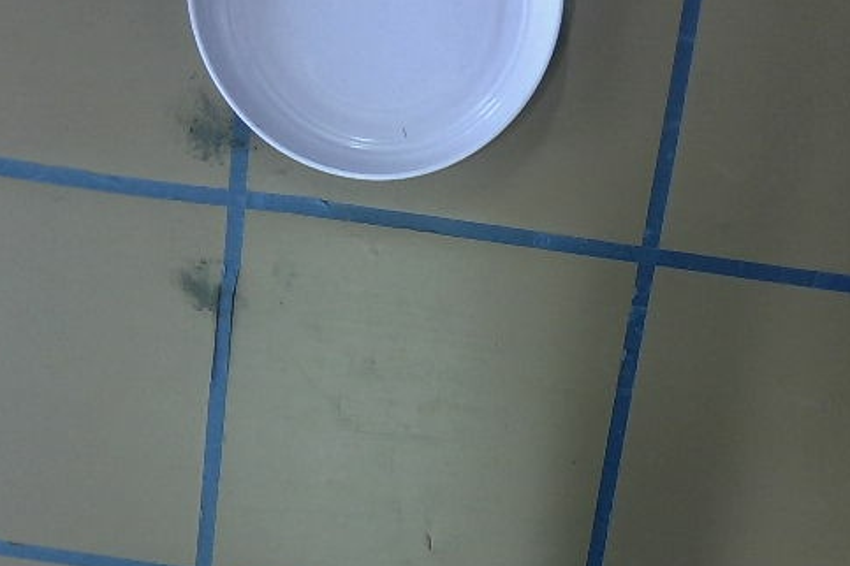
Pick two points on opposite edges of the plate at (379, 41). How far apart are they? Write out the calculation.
Real span ~ 18.9 cm
Edge pixels: (197, 44), (553, 44)
Span in pixels = 553 - 197 = 356 px
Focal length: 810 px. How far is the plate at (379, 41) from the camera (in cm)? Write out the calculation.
Depth = focal length * real span / span in pixels = 810 * 18.9 / 356 = 43.0 cm
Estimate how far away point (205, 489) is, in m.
0.502
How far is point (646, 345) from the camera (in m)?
0.481
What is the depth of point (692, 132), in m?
0.460
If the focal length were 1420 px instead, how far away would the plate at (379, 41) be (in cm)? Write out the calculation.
Depth = focal length * real span / span in pixels = 1420 * 18.9 / 356 = 75.4 cm
